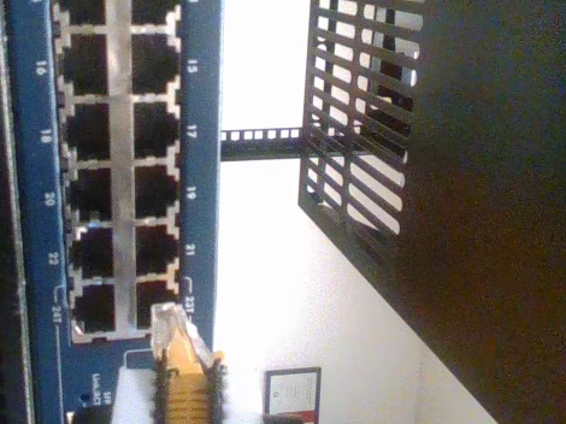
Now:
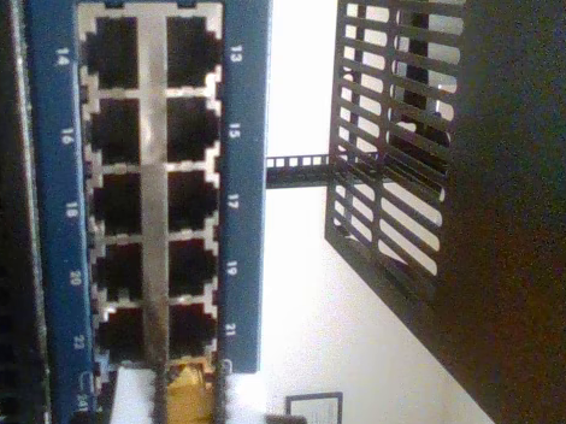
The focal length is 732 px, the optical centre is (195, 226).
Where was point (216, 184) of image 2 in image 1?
[177, 115]
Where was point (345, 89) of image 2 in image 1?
[318, 59]
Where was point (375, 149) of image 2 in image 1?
[345, 117]
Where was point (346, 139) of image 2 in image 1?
[319, 107]
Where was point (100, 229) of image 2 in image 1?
[72, 155]
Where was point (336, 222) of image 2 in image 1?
[309, 189]
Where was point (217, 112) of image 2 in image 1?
[177, 48]
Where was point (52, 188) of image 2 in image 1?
[28, 115]
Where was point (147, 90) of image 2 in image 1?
[113, 27]
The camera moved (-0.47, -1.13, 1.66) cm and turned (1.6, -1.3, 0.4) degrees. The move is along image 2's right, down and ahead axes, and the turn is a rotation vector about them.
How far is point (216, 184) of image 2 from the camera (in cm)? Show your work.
Same point in image 1: (177, 115)
Lens distortion: small
Corrected for the turn = (177, 115) rotated by (-1.6, 1.3, -0.4) degrees = (193, 136)
Disparity in y = 136 − 184 = -48 px
Pixels from centre = 136 − 226 = -90 px
Depth = (focal length × move down − pixels from centre × move ahead) / disparity = (732 × (-1.13) − (-90) × 1.66) / (-48) = (-827.16 − (-149.4)) / (-48) = -677.76 / (-48) = 14.1 cm
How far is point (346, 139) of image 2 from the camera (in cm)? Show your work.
Same point in image 1: (319, 107)
Lens distortion: small
Corrected for the turn = (319, 107) rotated by (-1.6, 1.3, -0.4) degrees = (335, 127)
Disparity in y = 127 − 139 = -12 px
Pixels from centre = 127 − 226 = -99 px
Depth = (focal length × move down − pixels from centre × move ahead) / disparity = (732 × (-1.13) − (-99) × 1.66) / (-12) = (-827.16 − (-164.34)) / (-12) = -662.82 / (-12) = 55.2 cm
